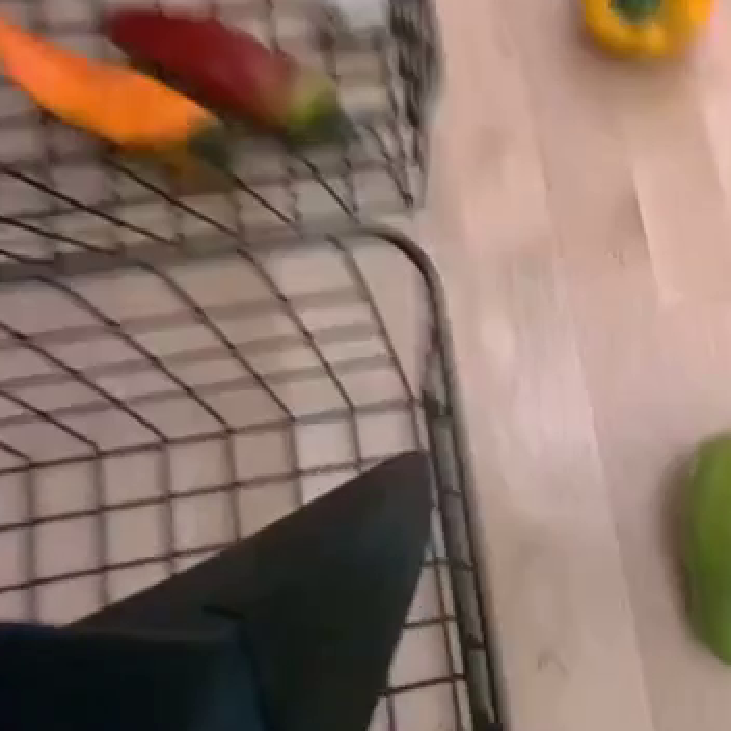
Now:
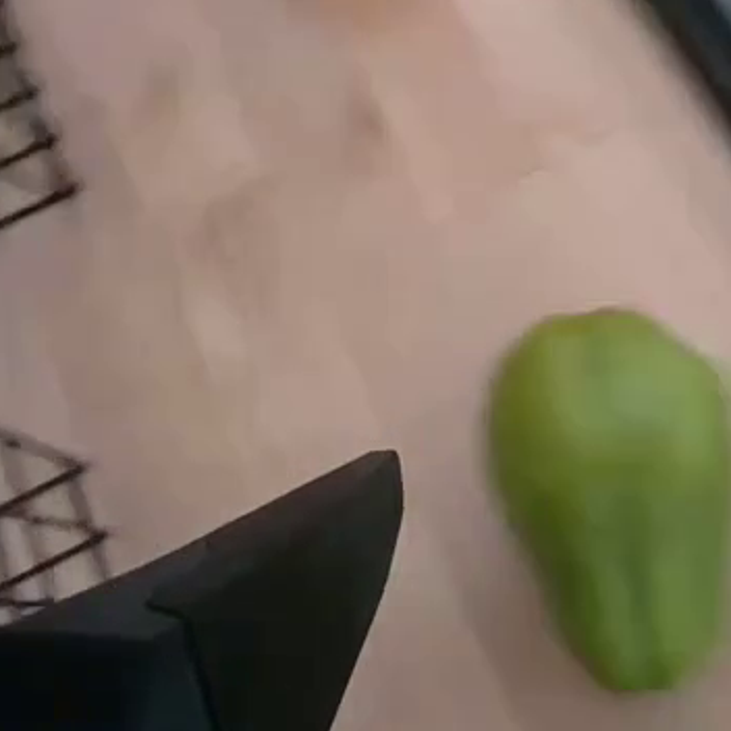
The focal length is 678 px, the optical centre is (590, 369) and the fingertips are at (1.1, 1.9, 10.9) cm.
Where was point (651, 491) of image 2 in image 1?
out of view
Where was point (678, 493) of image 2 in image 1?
out of view
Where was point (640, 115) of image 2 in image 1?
out of view
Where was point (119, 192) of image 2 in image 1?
[449, 218]
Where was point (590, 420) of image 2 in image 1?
out of view
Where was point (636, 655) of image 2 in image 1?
out of view
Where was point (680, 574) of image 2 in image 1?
out of view
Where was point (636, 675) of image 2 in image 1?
out of view
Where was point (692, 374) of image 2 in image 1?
out of view
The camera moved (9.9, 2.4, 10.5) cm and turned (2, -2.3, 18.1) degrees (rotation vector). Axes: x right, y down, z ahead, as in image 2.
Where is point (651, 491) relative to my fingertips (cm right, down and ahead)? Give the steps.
In image 1: out of view, so can't triangulate
Depth by eye ~ 16.7 cm
Right of the camera = (x - centre x) * depth / focal length = (651 - 590) * 16.7 / 678 = 1.5 cm
Down from the camera = (y - centre y) * depth / focal length = (491 - 369) * 16.7 / 678 = 3.0 cm
From the fingertips = (right, down, depth) - fingertips = (1.5, 3.0, 16.7) - (1.1, 1.9, 10.9) = (0.4, 1.1, 5.8) cm
Between the fingers? no
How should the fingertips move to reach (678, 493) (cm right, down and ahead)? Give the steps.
In image 1: out of view, so can't triangulate
Depth by eye ~ 16.8 cm
Right of the camera = (x - centre x) * depth / focal length = (678 - 590) * 16.8 / 678 = 2.2 cm
Down from the camera = (y - centre y) * depth / focal length = (493 - 369) * 16.8 / 678 = 3.1 cm
From the fingertips = (right, down, depth) - fingertips = (2.2, 3.1, 16.8) - (1.1, 1.9, 10.9) = (1.1, 1.2, 5.9) cm
Between the fingers? no
